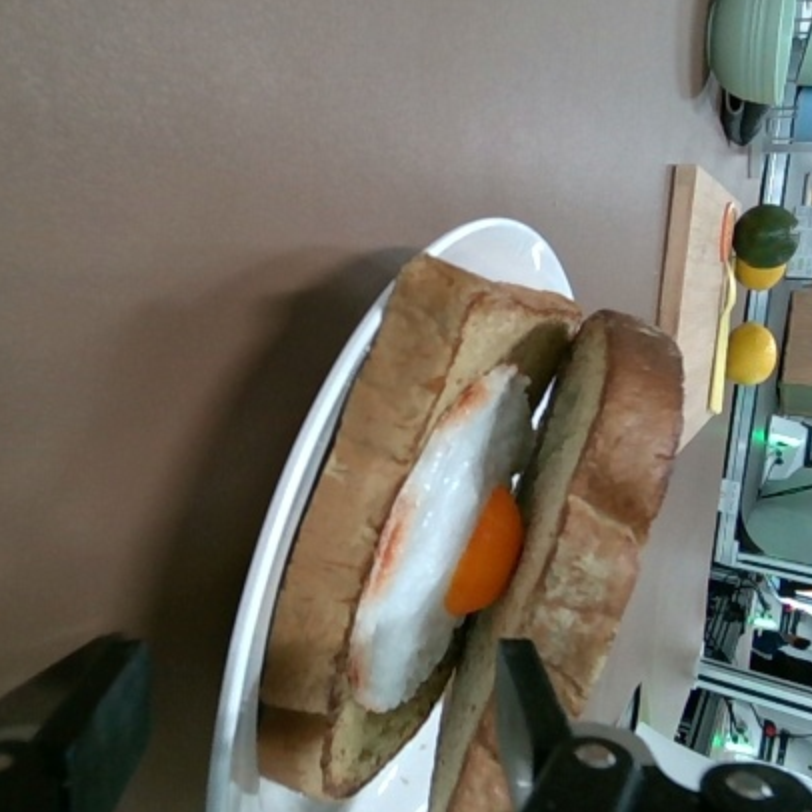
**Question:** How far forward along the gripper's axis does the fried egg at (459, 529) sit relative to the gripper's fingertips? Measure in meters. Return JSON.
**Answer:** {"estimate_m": 0.013}

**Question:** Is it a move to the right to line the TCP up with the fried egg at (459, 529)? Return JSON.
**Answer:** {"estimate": true}

